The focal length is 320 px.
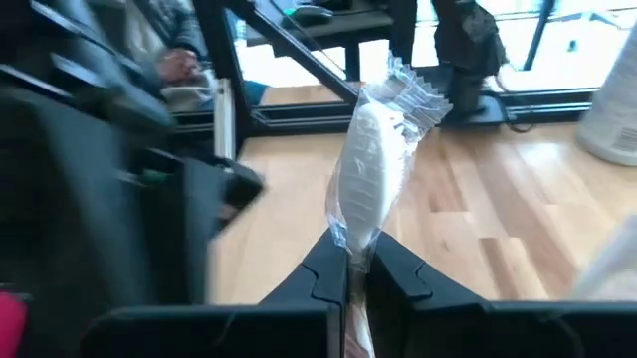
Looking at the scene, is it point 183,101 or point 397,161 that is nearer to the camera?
point 397,161

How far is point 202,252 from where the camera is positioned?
113 millimetres

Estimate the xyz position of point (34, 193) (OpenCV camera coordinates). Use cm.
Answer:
(-8.1, 0.4, 8.8)

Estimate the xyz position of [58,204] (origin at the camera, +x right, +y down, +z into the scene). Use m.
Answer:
(-0.072, 0.007, 0.086)

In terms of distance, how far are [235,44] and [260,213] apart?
9.48 inches

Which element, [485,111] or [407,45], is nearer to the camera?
[485,111]

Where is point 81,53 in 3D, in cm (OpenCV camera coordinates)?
(-9.5, -4.9, 12.4)

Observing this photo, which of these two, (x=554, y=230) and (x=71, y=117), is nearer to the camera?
(x=71, y=117)

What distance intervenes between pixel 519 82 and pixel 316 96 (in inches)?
14.49

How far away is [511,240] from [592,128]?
0.22 metres

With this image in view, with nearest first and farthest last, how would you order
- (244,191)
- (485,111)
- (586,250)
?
(244,191), (586,250), (485,111)

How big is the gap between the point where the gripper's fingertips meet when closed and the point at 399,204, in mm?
305

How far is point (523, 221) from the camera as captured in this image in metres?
0.36

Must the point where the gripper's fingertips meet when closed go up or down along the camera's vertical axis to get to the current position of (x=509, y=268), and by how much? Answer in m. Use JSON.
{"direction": "down", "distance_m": 0.072}

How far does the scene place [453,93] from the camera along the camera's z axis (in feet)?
1.63

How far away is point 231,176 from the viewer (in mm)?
171

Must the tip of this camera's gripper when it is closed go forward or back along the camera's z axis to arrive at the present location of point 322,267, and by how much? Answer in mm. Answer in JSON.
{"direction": "back", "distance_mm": 37}

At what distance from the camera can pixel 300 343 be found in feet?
0.12

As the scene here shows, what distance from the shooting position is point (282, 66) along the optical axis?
753mm

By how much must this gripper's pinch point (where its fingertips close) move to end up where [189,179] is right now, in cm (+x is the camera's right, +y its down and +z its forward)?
(-6.3, -1.8, 1.7)

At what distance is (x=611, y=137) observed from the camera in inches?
15.90

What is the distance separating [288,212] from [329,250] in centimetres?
33.2

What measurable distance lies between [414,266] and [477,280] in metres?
0.29

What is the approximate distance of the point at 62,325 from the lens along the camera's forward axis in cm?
8.2

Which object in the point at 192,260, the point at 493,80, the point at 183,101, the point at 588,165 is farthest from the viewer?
the point at 183,101

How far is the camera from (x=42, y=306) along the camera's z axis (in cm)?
8.4
